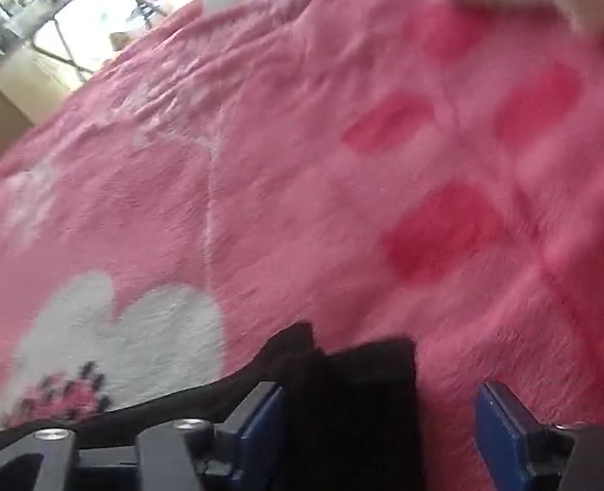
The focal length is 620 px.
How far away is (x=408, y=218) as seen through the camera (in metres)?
0.24

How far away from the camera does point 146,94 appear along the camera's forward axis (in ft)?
1.60

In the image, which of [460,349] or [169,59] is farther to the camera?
[169,59]

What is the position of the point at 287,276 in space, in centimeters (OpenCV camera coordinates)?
(-0.6, 1.2, 25.7)

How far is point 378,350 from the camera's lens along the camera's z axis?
182 millimetres

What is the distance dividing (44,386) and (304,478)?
0.717ft

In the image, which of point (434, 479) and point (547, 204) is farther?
point (547, 204)

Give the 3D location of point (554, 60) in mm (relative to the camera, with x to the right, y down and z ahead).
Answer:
(104, -79, 243)

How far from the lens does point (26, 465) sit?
8.2 cm

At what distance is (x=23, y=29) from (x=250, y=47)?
177.9cm

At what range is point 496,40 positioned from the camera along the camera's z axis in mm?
277

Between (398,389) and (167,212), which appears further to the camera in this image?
(167,212)

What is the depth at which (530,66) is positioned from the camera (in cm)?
25.0

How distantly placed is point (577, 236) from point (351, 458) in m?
0.10

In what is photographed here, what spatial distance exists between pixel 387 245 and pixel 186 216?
14.1 centimetres

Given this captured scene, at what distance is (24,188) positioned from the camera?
0.54 m

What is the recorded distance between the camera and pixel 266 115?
1.164 ft
